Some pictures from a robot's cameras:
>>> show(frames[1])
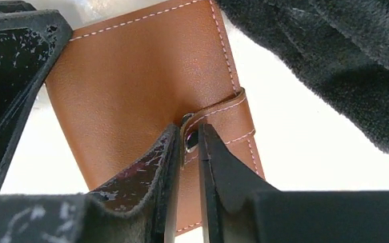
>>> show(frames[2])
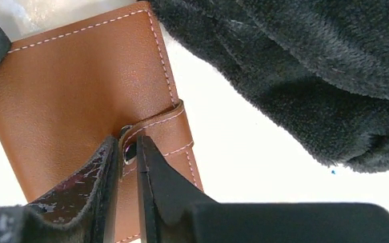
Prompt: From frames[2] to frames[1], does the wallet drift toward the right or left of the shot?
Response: right

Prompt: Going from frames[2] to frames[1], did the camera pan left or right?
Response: left

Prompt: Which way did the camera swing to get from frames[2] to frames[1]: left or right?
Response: left

